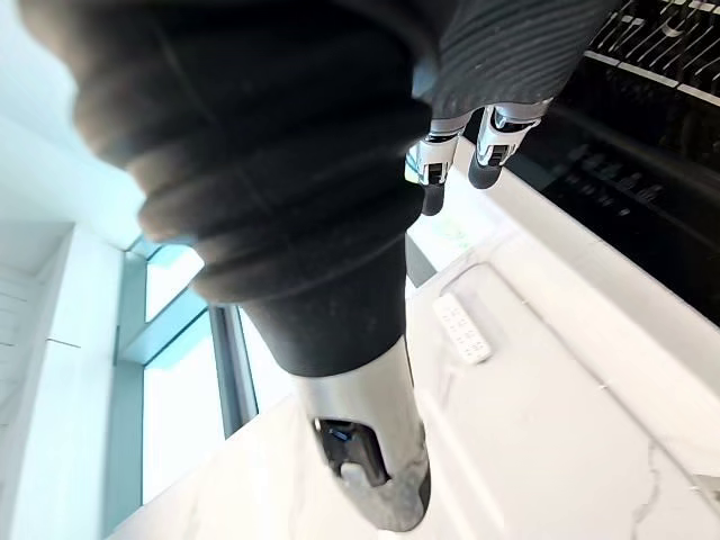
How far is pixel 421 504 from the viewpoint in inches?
3.19

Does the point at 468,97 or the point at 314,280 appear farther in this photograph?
the point at 468,97

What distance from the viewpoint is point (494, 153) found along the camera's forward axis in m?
0.167

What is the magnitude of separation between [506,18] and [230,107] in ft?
0.191

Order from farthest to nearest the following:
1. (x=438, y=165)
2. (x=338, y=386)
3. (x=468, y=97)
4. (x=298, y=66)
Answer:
(x=438, y=165), (x=468, y=97), (x=338, y=386), (x=298, y=66)

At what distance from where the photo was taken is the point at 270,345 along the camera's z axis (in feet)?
0.234

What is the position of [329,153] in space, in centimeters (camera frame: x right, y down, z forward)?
(-0.3, -1.9, 5.0)

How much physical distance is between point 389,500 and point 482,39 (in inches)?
4.00

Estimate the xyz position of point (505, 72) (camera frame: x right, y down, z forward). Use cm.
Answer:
(3.9, -5.4, 8.6)

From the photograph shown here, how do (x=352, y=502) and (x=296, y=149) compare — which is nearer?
(x=296, y=149)

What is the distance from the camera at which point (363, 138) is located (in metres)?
0.052

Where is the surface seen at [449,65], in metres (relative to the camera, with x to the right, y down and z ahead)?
(0.023, -0.051, 0.080)

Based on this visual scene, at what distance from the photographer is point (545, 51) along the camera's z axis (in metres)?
0.079

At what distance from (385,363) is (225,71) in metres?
0.056

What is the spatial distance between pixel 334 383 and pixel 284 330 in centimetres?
1.5

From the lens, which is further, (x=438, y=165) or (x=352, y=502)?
(x=438, y=165)

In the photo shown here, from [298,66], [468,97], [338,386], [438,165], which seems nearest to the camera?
[298,66]

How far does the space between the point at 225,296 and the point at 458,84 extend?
0.079 m

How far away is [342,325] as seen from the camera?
0.063m

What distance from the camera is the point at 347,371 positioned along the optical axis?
2.65 inches

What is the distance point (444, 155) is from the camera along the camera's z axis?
0.154 metres

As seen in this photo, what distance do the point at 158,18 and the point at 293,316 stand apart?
46 millimetres

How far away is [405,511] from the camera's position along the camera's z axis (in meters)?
0.078
